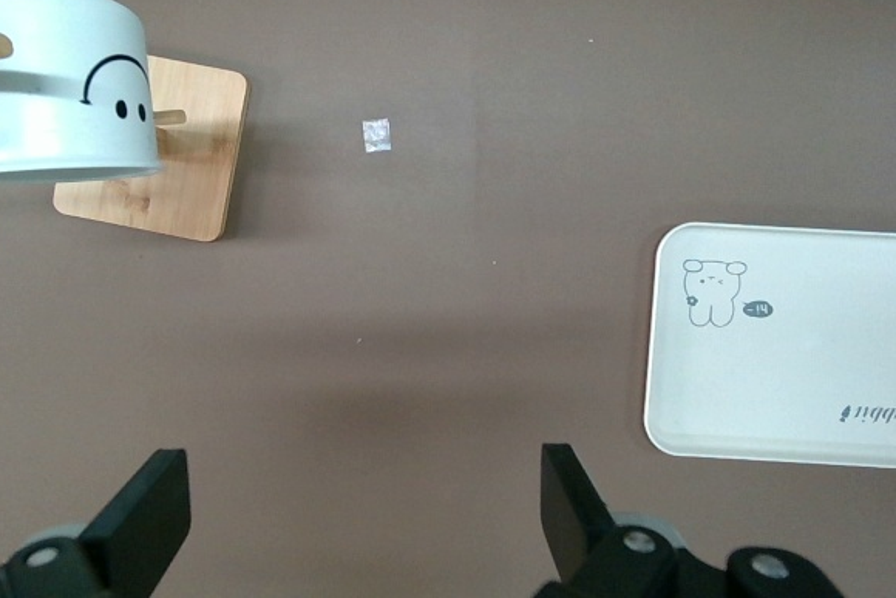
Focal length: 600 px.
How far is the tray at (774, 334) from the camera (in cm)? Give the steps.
Actual size: about 21.8 cm
Edges: (768, 459), (782, 227)
Apparent size = sqrt((782 - 768)^2 + (459 - 227)^2) = 232 px
Depth = focal length * actual size / apparent size = 600 * 21.8 / 232 = 56.4 cm
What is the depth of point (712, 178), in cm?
55.2
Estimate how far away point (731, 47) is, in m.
0.55
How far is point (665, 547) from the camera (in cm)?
10.3
